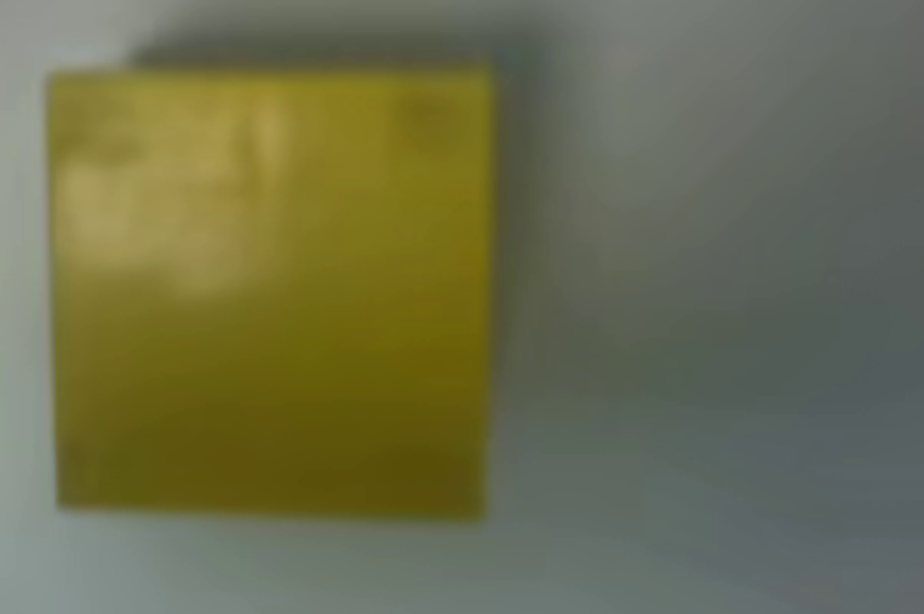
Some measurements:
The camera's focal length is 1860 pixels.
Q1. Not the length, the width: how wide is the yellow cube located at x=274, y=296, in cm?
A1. 3.9 cm.

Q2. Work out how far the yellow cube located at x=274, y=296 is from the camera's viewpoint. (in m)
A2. 0.166 m.

